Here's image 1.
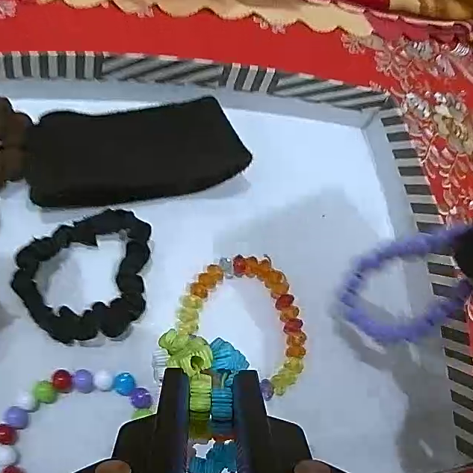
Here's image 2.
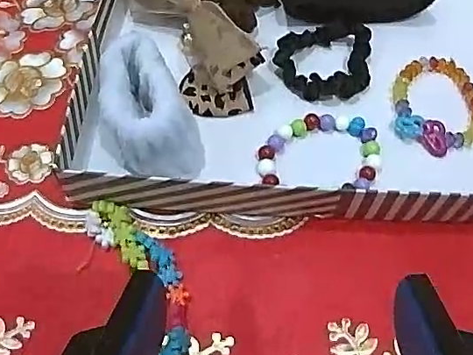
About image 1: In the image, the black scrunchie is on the left.
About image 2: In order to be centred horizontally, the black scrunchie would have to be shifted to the left.
